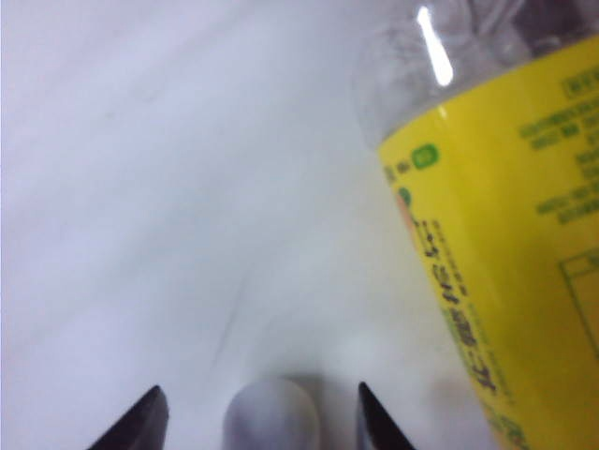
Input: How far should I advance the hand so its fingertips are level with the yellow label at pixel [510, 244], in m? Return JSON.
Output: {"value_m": 0.005}
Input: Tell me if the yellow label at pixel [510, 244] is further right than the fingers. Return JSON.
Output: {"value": true}
